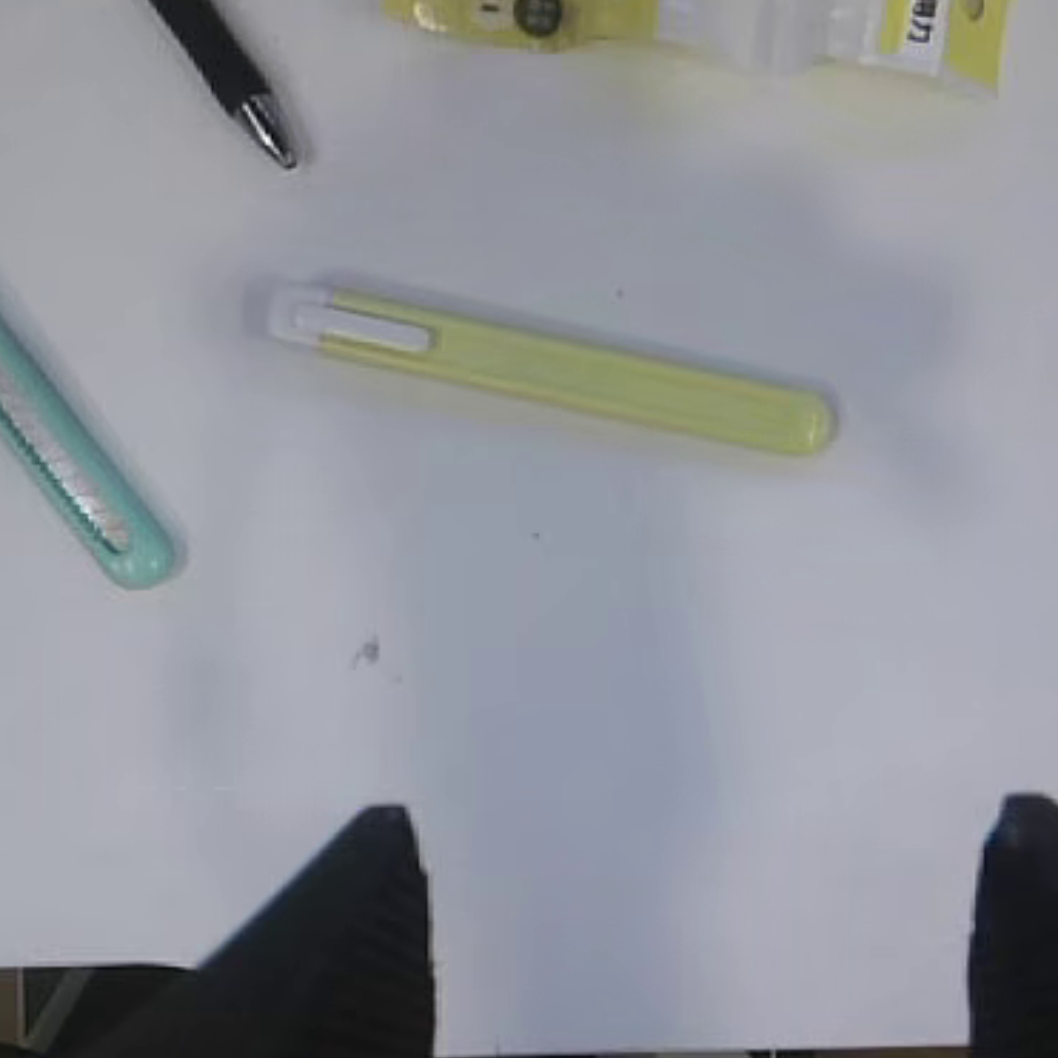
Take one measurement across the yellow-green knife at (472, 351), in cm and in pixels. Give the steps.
Actual span ≈ 12.9 cm
Edges: (271, 307), (831, 431)
Span in pixels = √((831 - 271)² + (431 - 307)²) = 574 px
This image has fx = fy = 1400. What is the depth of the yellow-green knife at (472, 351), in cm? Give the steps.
Distance from the camera = focal length × actual span / span in pixels = 1400 × 12.9 / 574 = 31.5 cm
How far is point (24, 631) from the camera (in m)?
0.34
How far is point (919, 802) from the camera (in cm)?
32.3
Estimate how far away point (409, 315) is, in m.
0.32
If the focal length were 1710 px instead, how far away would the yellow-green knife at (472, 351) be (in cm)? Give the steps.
Distance from the camera = focal length × actual span / span in pixels = 1710 × 12.9 / 574 = 38.4 cm
